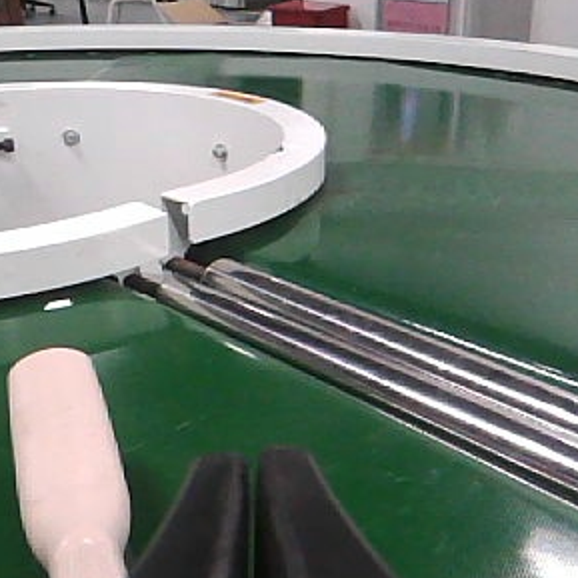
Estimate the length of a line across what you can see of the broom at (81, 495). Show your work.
True size ≈ 3.7 cm
Edge pixels: (20, 509), (126, 485)
Size in pixels = √((126 − 20)² + (509 − 485)²) = 109 px
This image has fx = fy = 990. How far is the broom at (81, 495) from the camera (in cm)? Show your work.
Distance from the camera = focal length × true size ÷ size in pixels = 990 × 3.7 ÷ 109 = 33.6 cm
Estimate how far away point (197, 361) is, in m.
0.562
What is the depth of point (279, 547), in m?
0.093
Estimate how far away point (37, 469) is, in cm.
35.5
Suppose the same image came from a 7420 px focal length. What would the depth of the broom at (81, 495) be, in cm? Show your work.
Distance from the camera = focal length × true size ÷ size in pixels = 7420 × 3.7 ÷ 109 = 251.9 cm
